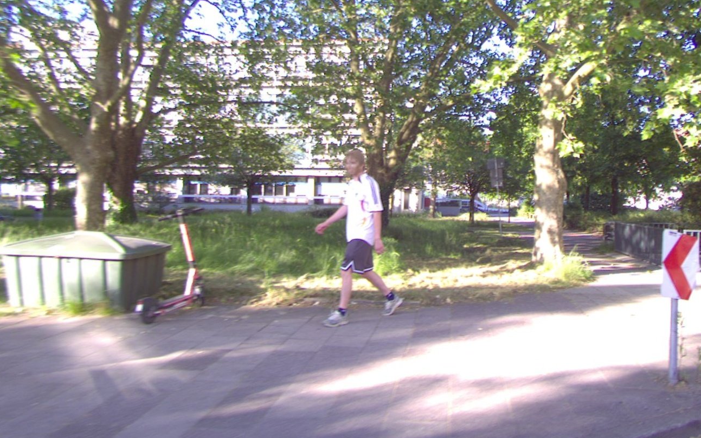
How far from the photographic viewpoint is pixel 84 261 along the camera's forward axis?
6.74 metres

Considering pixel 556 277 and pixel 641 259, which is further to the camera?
pixel 641 259

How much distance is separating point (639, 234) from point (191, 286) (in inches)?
456

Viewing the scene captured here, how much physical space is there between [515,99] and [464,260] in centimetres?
1221

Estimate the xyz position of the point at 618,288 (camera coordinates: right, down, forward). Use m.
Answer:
(4.23, 1.06, 8.19)

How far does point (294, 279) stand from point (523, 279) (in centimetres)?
362

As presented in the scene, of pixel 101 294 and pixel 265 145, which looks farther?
pixel 265 145

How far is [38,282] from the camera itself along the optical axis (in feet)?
22.5

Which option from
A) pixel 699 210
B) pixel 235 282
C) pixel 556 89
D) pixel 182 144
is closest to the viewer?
pixel 235 282

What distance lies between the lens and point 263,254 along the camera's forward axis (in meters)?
10.1

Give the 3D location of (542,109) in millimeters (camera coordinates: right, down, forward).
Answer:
(3770, -2069, 10188)

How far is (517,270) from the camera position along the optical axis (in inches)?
388

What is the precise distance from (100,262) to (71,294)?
0.51 meters

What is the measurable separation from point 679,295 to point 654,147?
16.9 meters

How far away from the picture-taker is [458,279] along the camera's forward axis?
30.0 feet

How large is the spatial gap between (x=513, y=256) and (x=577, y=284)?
14.9ft

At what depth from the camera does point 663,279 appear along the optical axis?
9.34 meters

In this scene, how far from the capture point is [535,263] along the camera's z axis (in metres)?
10.1

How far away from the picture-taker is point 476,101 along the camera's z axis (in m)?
22.2

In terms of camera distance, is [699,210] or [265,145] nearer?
[699,210]

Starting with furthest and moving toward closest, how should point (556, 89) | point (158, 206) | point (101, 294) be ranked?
point (158, 206) → point (556, 89) → point (101, 294)

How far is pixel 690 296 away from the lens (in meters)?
7.51

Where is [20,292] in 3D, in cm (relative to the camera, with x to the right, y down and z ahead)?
(-402, 86, 702)
